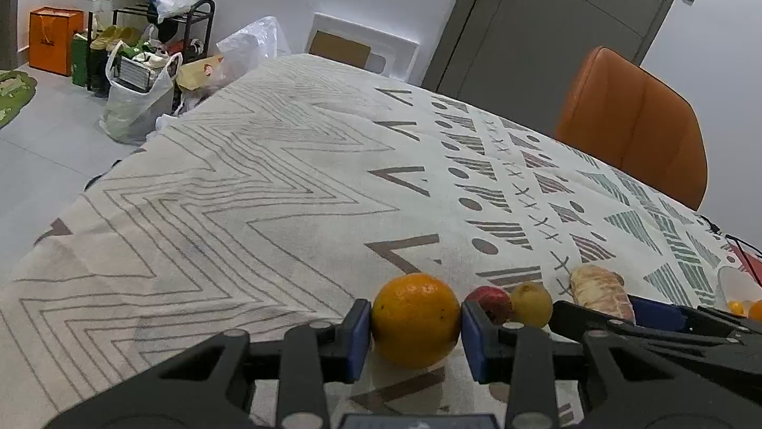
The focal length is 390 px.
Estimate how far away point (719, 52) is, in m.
1.040
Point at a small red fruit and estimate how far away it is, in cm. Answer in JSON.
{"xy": [493, 299], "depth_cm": 19.1}
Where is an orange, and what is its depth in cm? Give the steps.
Position in the image: (414, 309)
Opposite edges: (415, 273), (415, 368)
Span in the image = 368 - 273 = 95 px
Real span ≈ 3.6 cm
Depth = focal length × real span / span in the image = 390 × 3.6 / 95 = 14.8 cm
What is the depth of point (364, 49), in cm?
149.5
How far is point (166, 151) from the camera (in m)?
0.208
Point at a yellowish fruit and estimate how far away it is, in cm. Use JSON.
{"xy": [531, 299], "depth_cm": 19.7}
